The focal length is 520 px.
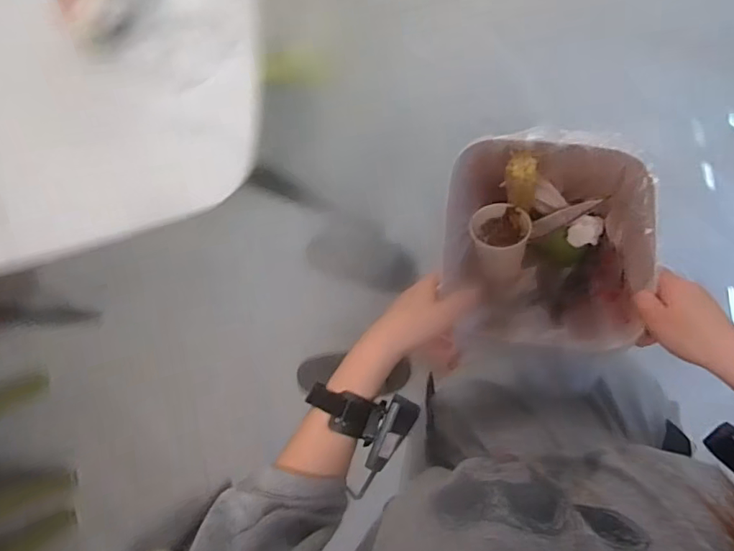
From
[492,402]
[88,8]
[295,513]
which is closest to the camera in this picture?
[295,513]

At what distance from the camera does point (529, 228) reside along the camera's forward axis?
0.62 metres

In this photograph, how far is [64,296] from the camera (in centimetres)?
155.9

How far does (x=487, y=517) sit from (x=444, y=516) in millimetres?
26

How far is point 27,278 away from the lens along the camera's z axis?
58.24 inches

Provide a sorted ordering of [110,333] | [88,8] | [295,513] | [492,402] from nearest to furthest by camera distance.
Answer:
1. [295,513]
2. [492,402]
3. [88,8]
4. [110,333]

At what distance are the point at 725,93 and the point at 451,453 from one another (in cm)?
180.7

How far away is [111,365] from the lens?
1.61 m

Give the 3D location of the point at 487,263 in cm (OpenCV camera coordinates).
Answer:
(14.9, -1.4, 63.5)

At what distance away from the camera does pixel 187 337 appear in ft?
5.33

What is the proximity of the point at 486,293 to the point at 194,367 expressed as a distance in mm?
1201

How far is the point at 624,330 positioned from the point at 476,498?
0.916ft

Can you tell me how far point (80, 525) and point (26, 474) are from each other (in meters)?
0.25

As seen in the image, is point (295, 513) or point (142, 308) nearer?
point (295, 513)

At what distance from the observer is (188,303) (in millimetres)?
1604

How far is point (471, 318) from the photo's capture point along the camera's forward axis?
53.2 cm

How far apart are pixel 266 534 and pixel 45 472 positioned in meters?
1.72

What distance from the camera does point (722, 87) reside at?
1697 millimetres

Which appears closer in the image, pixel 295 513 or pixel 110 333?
pixel 295 513

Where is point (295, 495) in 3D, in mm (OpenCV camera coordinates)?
(-58, 183, 441)

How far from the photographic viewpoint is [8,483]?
169.6cm

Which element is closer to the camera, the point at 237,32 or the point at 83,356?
the point at 237,32

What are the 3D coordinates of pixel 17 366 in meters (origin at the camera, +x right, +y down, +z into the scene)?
(-1.013, 0.265, 1.598)
